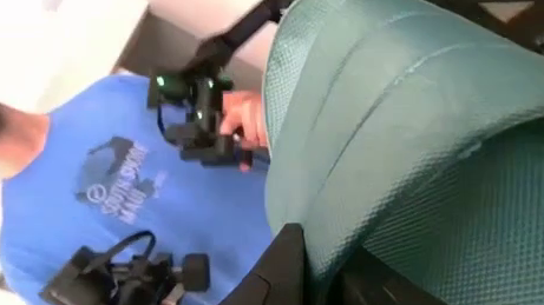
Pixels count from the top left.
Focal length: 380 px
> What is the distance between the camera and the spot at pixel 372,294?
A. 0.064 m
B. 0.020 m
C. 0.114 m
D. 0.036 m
A. 0.064 m
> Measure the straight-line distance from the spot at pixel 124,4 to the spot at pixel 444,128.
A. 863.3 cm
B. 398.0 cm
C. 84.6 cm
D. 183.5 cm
B. 398.0 cm
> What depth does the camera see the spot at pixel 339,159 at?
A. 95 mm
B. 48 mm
A. 95 mm
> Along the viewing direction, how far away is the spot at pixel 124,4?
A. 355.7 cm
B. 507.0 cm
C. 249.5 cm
A. 355.7 cm
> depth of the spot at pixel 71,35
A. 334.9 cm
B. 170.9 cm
A. 334.9 cm
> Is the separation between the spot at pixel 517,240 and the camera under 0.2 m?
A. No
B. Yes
B. Yes
